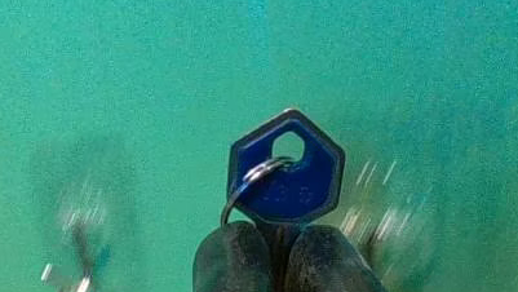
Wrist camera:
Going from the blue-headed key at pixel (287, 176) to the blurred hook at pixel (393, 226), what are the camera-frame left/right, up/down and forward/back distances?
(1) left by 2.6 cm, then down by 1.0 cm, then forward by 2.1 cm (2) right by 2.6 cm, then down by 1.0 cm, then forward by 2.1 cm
2
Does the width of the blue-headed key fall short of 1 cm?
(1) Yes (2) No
2
